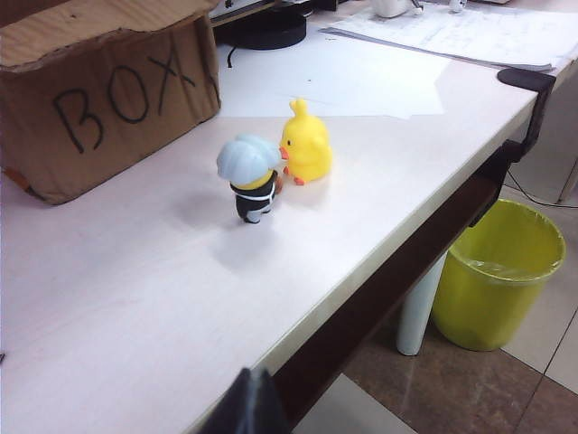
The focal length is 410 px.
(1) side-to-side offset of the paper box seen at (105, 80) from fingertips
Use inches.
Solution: Something like 5.3in to the left.
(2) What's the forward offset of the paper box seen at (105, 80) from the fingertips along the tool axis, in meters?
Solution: Around 0.250m forward.
